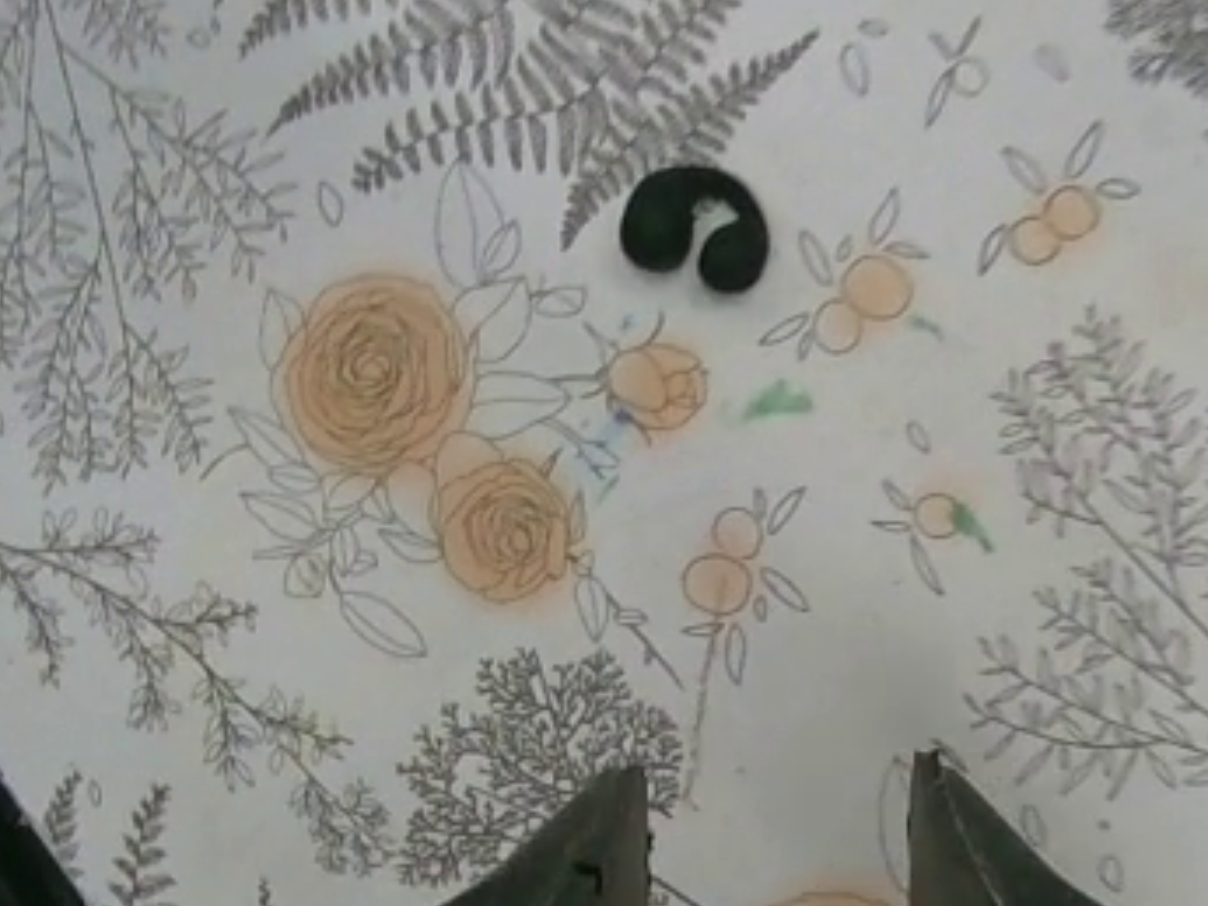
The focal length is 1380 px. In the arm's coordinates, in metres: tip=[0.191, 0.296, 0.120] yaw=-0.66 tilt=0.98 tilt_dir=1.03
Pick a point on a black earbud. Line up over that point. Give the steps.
Black earbud: at (667, 204)
Going straight down, the gripper lands at: (882, 782)
Offset right in the picture ≈ -0.036 m
Offset up in the picture ≈ 0.102 m
Picture right, in the arm's axes = (cos(yaw), sin(yaw)) = (cos(-0.66), sin(-0.66)) = (0.790, -0.613)
Picture up, in the arm's axes = (-sin(yaw), cos(yaw)) = (0.613, 0.790)
Move = offset right · picture right + offset up · picture up = -0.036 · (0.790, -0.613) + 0.102 · (0.613, 0.790) = (0.034, 0.103) m
Target = tip + move = (0.191, 0.296) + (0.034, 0.103) = (0.225, 0.399) m
Distance to move = √(0.034² + 0.103²) = 0.108 m
Lined up before moving (within 0.02 m)? 0.108 ≥ 0.02, so no
